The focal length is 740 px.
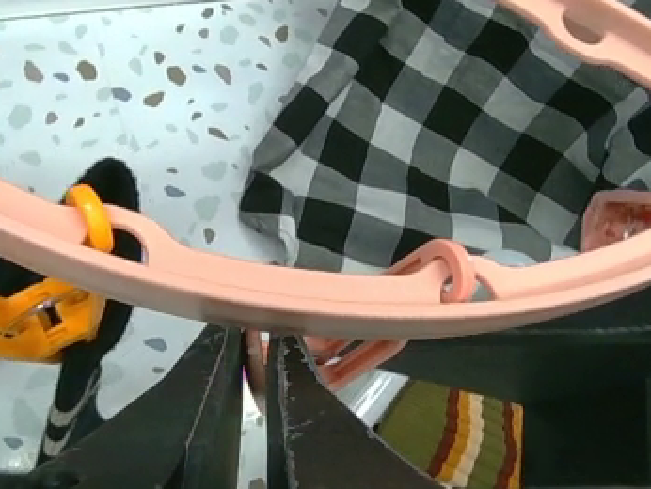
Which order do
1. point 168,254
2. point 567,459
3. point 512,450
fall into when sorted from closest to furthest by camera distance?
point 168,254, point 567,459, point 512,450

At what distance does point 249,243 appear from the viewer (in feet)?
1.829

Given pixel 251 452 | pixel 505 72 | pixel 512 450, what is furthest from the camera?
pixel 505 72

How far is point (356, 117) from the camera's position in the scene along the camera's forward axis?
2.022ft

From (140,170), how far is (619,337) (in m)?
0.435

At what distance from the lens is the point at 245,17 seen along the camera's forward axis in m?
0.636

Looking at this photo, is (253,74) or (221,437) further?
(253,74)

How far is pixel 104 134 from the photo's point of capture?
54.7cm

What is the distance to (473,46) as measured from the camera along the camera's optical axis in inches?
22.89

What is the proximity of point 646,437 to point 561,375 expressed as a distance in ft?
0.081

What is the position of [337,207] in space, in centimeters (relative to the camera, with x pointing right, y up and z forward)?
(0.9, 2.9, 58.3)

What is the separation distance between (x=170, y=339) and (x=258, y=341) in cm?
39.3

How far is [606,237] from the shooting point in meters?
0.169

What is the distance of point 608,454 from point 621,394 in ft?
0.053

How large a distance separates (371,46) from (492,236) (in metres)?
0.178

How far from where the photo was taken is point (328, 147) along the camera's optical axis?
60.4cm

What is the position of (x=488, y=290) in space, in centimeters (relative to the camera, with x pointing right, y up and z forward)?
(3.0, -0.8, 13.6)

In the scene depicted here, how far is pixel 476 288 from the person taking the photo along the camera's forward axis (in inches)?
5.36

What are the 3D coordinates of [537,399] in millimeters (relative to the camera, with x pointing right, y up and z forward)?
(63, -46, 223)

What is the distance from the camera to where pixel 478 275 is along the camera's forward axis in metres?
0.135

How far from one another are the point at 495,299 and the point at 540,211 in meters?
0.531

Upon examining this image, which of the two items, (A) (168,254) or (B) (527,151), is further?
(B) (527,151)

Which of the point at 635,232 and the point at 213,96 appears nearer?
the point at 635,232
